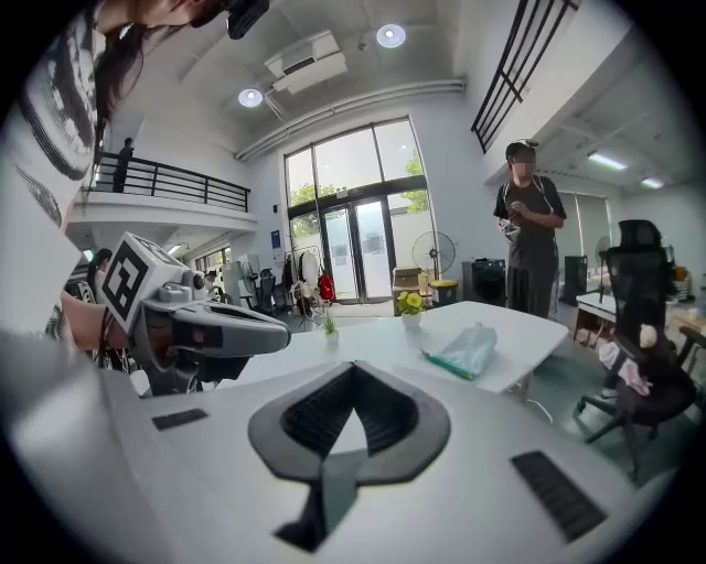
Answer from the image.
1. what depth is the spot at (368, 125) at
10.4 feet.
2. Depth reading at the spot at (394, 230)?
11.5 feet.
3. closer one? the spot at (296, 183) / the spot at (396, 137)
The spot at (396, 137).
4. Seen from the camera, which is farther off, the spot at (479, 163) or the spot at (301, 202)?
The spot at (301, 202).
